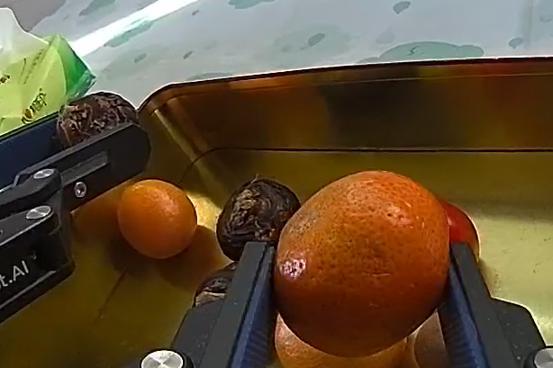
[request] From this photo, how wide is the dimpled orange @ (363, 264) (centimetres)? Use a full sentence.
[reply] Width-wise, the dimpled orange @ (363, 264) comes in at 3.5 cm.
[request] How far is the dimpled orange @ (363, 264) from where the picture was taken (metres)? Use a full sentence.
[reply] The camera sees the dimpled orange @ (363, 264) at a depth of 0.102 m.
